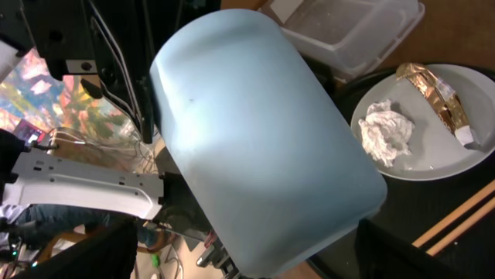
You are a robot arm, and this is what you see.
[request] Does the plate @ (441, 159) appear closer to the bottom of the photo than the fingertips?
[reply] no
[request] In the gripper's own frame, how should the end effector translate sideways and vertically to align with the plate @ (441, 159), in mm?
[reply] right: 263, then down: 93
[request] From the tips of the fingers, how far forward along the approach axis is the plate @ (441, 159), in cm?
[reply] 22.4
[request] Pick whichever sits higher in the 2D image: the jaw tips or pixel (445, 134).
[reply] pixel (445, 134)
